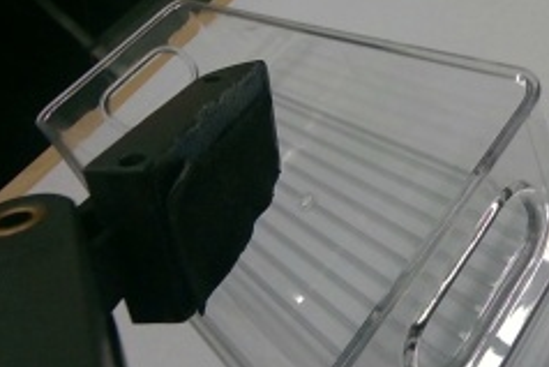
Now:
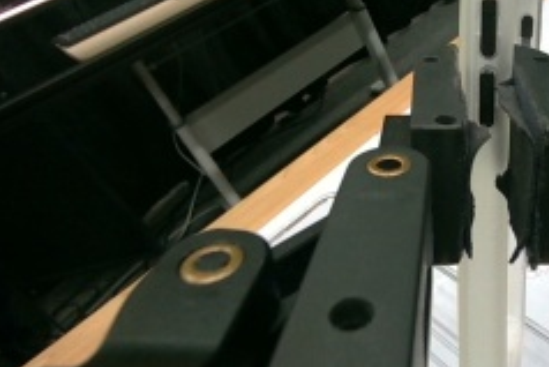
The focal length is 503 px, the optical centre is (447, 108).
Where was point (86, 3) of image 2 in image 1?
out of view
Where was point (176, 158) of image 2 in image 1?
hidden
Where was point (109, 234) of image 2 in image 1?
hidden
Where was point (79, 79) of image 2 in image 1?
out of view
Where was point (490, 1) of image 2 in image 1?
moved
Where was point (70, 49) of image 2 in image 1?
out of view
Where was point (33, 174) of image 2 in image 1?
out of view
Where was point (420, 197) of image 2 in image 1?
on the gripper
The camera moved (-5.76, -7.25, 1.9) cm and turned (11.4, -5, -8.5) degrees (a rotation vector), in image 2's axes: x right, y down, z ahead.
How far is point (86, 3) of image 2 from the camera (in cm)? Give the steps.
Match in image 1: out of view, so can't triangulate
Depth by eye ≈ 137.2 cm
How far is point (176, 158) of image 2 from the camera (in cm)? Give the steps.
Match in image 1: hidden, so can't triangulate
Depth by eye ≈ 166.6 cm
